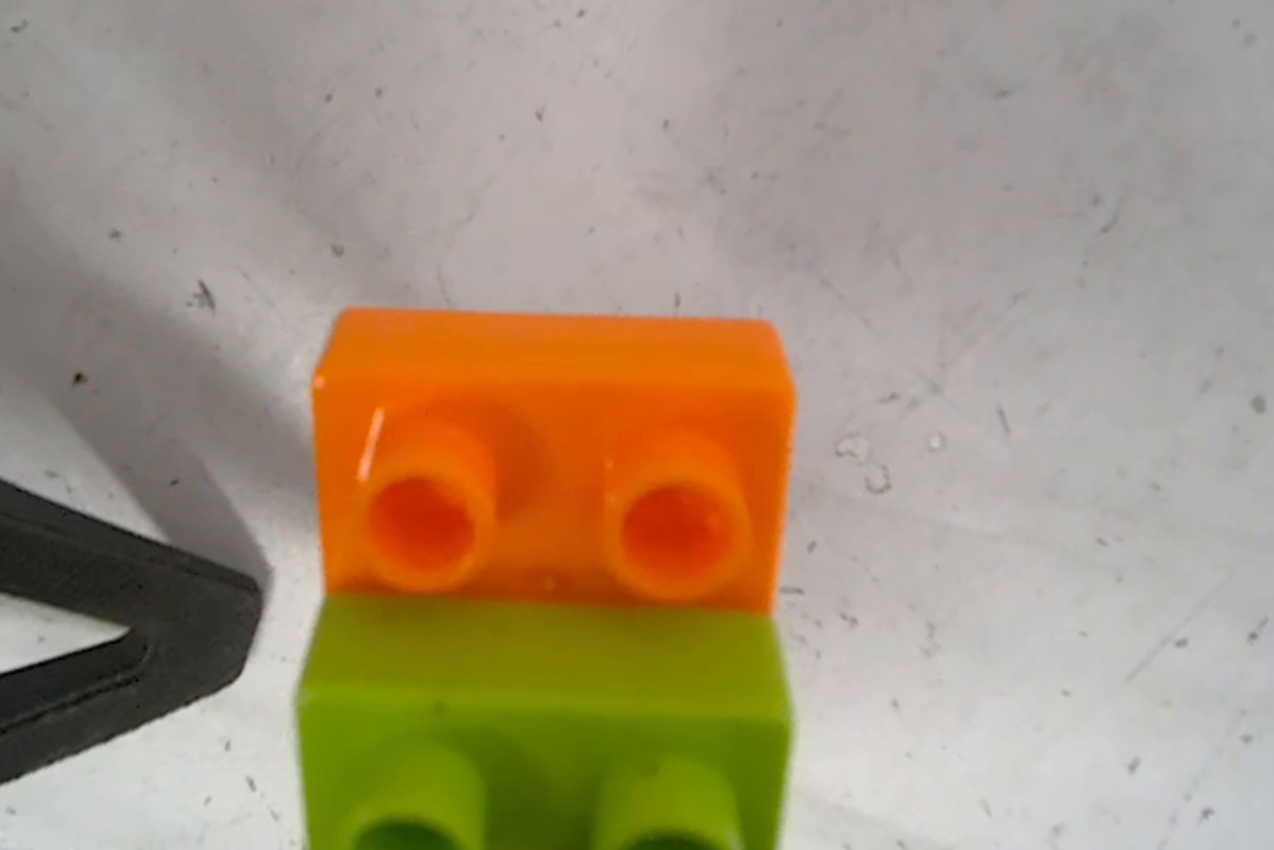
Question: What is the longest measurement of the orange lego brick at column 535, row 455?
a. 3.3 centimetres
b. 1.4 centimetres
c. 4.9 centimetres
d. 2.2 centimetres
Answer: a

Question: How far would I have to move to get from the lime green brick at column 548, row 754 to the orange lego brick at column 535, row 455 in a straight line?
a. 1.8 centimetres
b. 4.0 centimetres
Answer: a

